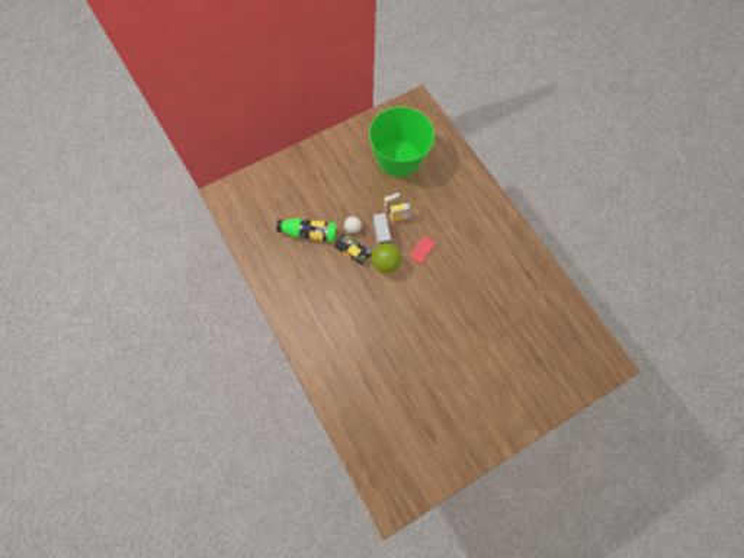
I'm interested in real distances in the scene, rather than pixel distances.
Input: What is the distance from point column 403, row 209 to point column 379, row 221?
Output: 0.062 m
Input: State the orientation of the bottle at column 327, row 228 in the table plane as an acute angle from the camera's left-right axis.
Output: 7°
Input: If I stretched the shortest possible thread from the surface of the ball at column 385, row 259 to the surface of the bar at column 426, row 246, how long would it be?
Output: 0.030 m
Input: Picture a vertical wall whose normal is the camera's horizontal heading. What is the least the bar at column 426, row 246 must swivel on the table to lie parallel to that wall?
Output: 55°
